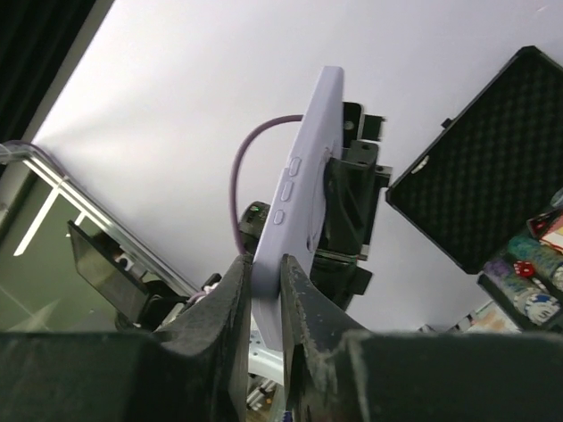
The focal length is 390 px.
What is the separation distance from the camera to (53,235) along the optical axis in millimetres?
2847

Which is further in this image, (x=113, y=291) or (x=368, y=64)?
(x=113, y=291)

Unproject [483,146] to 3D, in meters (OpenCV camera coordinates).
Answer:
(0.335, -0.107, 0.652)

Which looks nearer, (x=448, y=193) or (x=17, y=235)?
(x=448, y=193)

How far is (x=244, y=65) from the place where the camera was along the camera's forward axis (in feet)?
2.451

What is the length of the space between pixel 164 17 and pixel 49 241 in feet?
8.809

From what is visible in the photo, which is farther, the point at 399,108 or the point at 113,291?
the point at 113,291

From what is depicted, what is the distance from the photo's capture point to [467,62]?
26.49 inches

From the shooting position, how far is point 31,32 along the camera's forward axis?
2.046 metres

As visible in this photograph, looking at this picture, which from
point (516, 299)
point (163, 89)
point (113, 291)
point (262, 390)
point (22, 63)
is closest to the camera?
point (516, 299)

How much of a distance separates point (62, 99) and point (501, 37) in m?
0.878

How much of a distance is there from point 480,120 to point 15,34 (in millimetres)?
2355

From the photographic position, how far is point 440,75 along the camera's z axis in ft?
2.249

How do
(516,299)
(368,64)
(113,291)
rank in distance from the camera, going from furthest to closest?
(113,291)
(368,64)
(516,299)

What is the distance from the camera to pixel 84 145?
854mm

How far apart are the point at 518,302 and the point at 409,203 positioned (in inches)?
9.29

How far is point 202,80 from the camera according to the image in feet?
2.525

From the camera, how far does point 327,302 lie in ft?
0.311

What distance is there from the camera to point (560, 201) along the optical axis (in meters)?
0.593

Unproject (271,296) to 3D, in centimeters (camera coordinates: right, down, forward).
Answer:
(-0.4, 3.2, 14.4)

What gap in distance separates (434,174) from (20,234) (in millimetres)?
3194

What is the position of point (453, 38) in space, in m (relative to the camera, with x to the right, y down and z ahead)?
(0.294, -0.295, 0.669)

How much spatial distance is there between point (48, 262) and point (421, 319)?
2.977 m
